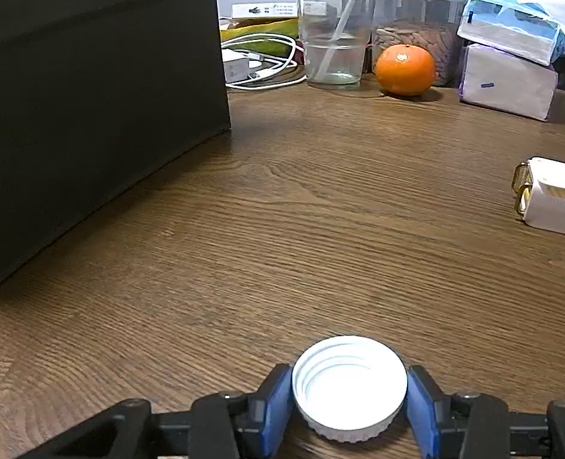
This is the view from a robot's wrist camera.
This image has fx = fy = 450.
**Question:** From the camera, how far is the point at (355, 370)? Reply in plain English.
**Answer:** Along the camera's viewing axis, the point at (355, 370) is 0.147 m out.

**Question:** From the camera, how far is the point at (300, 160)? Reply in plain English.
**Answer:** Along the camera's viewing axis, the point at (300, 160) is 0.332 m out.

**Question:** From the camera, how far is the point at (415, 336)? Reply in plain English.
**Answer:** Along the camera's viewing axis, the point at (415, 336) is 0.186 m out.

